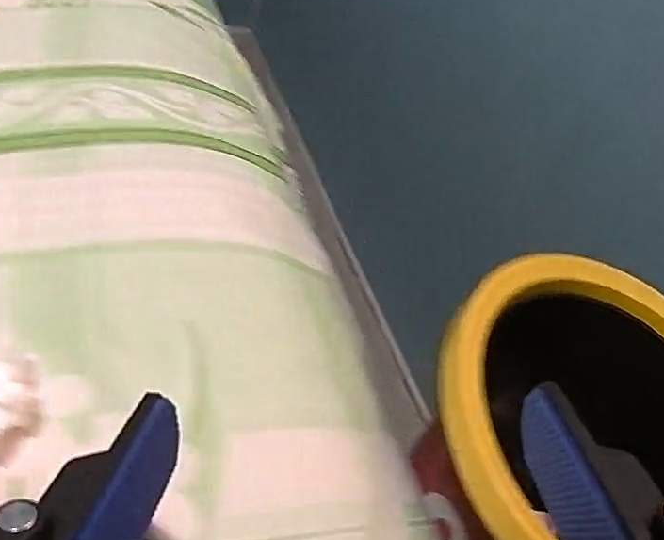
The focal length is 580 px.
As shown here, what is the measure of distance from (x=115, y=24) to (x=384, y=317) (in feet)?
2.31

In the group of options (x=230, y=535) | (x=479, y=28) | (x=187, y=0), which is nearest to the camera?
(x=230, y=535)

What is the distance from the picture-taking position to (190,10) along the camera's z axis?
0.57 metres

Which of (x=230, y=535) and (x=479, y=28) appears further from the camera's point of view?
(x=479, y=28)

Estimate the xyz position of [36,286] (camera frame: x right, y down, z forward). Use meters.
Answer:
(-0.164, 0.010, 0.292)

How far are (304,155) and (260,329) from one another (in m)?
1.04

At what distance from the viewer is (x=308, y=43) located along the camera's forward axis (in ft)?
4.19

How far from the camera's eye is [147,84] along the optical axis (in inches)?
16.81

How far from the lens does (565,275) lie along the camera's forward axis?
1.294 feet

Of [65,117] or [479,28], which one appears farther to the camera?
[479,28]

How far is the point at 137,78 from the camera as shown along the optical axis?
1.405 ft

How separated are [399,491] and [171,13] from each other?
19.22 inches

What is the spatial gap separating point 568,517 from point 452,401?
20.8cm

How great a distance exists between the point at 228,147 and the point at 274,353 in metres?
0.18

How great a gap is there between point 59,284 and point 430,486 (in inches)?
9.61

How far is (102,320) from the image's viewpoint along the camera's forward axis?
11.35 inches

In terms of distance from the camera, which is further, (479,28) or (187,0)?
(479,28)

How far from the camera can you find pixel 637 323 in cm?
41.0

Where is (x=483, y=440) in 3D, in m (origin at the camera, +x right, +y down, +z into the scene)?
(0.075, 0.086, 0.275)

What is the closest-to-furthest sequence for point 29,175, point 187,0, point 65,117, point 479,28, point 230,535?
point 230,535 → point 29,175 → point 65,117 → point 187,0 → point 479,28

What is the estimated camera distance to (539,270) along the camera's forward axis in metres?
0.39

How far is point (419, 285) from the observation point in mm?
926

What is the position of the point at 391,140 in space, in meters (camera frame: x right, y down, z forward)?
(0.101, -0.221, 0.973)
